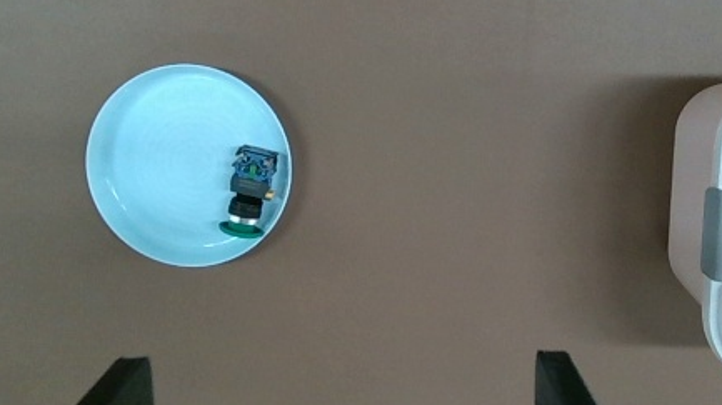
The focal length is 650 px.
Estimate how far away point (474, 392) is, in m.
0.614
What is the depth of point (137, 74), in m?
0.583
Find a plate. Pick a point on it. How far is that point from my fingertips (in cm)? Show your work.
Where the fingertips would meet: at (348, 364), depth ~ 16.4 cm
Plate: at (167, 137), depth ~ 58.8 cm
Forward = object depth - fingertip depth = 58.8 - 16.4 = 42.4 cm
Right of the fingertips ~ -19.1 cm
Down from the fingertips ~ -4.7 cm
Total distance = sqrt(forward**2 + right**2 + down**2) = sqrt(42.4**2 + (-19.1)**2 + (-4.7)**2) = 46.7 cm
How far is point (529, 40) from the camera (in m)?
0.574
